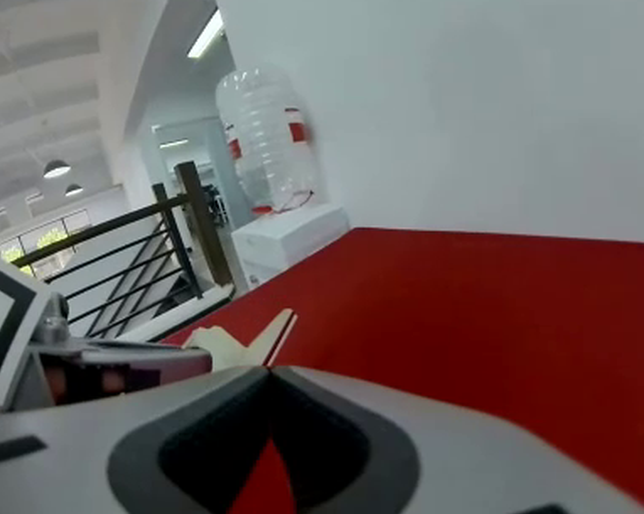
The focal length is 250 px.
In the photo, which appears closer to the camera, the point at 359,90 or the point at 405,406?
the point at 405,406

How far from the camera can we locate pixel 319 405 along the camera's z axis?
7.9cm

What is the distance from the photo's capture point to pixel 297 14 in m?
0.595

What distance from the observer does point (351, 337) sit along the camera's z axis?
1.265ft

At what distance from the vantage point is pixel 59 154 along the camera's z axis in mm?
3080

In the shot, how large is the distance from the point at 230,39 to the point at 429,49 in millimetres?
840

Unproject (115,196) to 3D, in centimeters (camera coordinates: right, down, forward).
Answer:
(-385.7, -113.7, 372.4)

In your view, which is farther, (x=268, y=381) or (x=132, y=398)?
(x=268, y=381)

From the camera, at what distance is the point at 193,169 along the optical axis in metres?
1.879

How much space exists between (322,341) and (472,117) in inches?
21.76

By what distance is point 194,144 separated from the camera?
13.744 ft

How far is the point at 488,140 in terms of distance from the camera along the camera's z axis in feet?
1.628

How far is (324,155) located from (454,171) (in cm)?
39.9

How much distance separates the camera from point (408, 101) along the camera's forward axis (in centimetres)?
56.2

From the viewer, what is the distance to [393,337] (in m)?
0.368

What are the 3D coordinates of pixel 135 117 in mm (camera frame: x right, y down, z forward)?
(-2207, -1725, 2299)

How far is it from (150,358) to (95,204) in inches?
216.06

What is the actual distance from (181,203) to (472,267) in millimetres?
2047

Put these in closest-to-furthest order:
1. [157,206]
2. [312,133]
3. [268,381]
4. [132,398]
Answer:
[132,398]
[268,381]
[312,133]
[157,206]

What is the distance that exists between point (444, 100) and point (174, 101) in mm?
4793

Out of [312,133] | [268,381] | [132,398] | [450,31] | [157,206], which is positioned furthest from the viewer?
[157,206]

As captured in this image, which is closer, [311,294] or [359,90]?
[311,294]

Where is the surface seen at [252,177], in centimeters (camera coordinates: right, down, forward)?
(-20.6, -24.1, 72.3)
